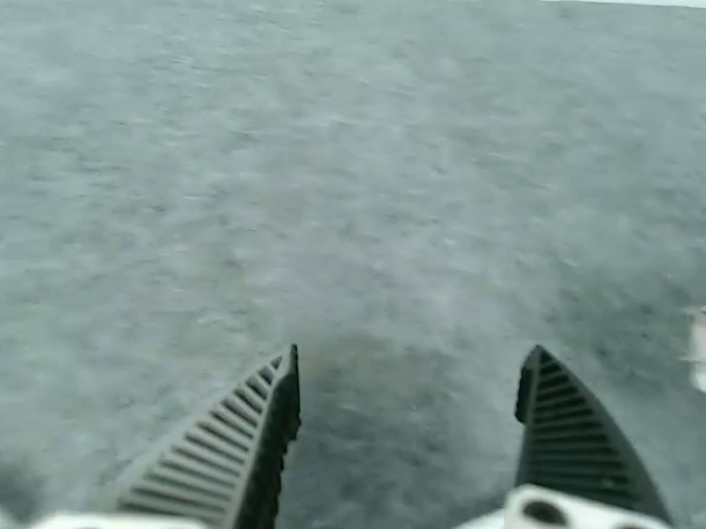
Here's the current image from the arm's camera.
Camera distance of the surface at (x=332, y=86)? 13.5 in
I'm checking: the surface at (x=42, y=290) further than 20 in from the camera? No
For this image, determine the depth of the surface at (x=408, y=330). 9.3 in
